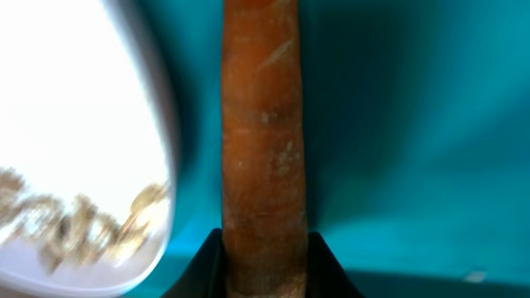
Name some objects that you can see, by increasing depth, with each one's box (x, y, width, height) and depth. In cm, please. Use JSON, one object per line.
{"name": "white bowl", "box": [0, 0, 177, 297], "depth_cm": 8.5}
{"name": "beige food piece", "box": [131, 184, 36, 30], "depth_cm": 9.8}
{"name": "beige food piece", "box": [104, 230, 43, 37], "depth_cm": 11.2}
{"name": "beige food piece", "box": [84, 214, 35, 48], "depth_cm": 11.4}
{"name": "beige food piece", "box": [60, 195, 35, 59], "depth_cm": 11.6}
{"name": "beige food piece", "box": [21, 195, 41, 46], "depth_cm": 11.7}
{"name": "beige food piece", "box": [39, 244, 24, 30], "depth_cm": 12.9}

